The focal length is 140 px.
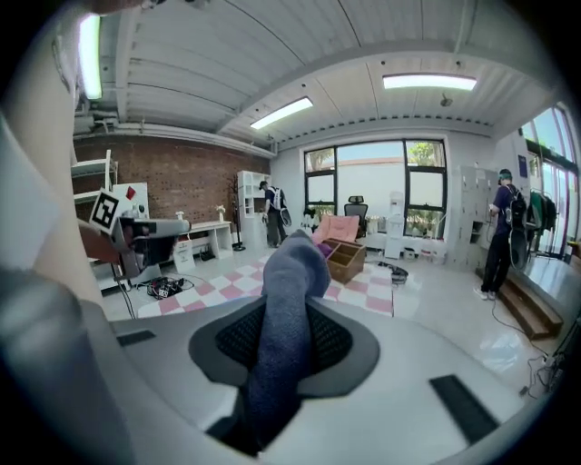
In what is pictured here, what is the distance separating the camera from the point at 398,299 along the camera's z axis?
131.7cm

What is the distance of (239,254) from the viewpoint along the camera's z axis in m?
2.984

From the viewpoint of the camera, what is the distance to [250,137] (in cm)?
329.4

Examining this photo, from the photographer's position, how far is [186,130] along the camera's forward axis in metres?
1.870

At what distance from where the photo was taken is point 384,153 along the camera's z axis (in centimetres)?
261.5

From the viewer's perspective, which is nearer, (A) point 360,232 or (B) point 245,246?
(A) point 360,232

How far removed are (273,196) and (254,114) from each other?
1.798 meters

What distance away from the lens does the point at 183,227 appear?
0.222 m

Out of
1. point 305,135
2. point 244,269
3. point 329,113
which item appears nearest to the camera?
point 244,269

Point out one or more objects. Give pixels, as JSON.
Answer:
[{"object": "cloth", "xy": [285, 299]}]

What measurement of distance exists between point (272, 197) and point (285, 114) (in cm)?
165.1

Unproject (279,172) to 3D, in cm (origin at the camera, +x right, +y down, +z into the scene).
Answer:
(-27.9, -179.2, 407.7)

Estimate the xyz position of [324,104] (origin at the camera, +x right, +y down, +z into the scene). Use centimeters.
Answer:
(67.8, -231.9, 197.9)

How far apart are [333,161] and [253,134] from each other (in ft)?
7.360

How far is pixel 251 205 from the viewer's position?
11.826 feet

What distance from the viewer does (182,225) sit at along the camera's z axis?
220 mm

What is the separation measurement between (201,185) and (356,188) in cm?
369.7

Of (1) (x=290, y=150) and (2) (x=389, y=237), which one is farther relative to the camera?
(1) (x=290, y=150)
